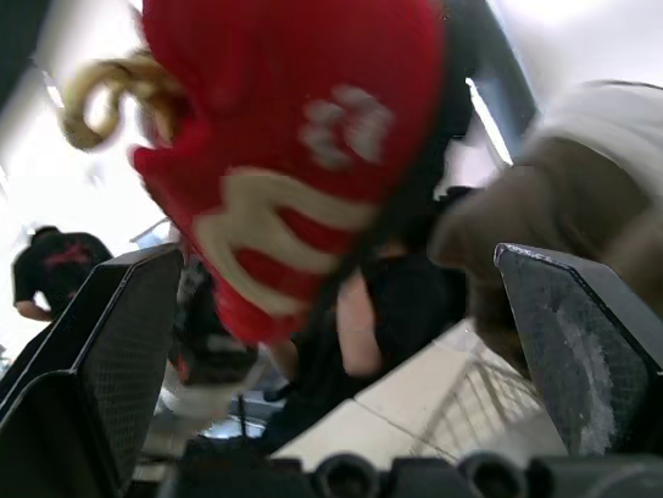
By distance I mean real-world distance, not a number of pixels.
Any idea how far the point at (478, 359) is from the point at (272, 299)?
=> 21.3 centimetres
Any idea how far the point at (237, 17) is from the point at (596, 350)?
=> 10.6 centimetres
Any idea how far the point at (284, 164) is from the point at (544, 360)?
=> 7.7 centimetres
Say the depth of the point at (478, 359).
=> 32.1 centimetres
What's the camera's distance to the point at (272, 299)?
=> 15.1 centimetres
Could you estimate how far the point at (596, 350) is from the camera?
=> 7.4 centimetres
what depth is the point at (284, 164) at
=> 12.7 centimetres
